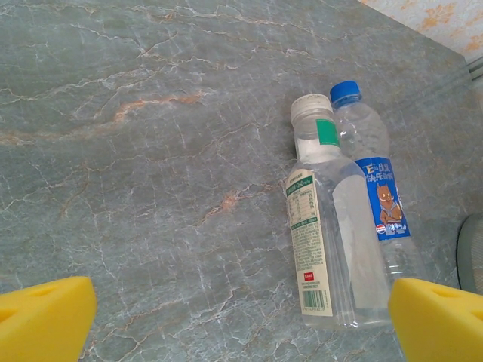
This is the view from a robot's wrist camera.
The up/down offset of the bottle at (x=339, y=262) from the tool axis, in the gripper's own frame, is 7.5 centimetres down.
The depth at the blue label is 26.4 centimetres.
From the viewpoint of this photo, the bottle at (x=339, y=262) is 21.6 centimetres away.
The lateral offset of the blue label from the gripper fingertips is 13.2 centimetres right.
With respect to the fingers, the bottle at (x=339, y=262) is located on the right.
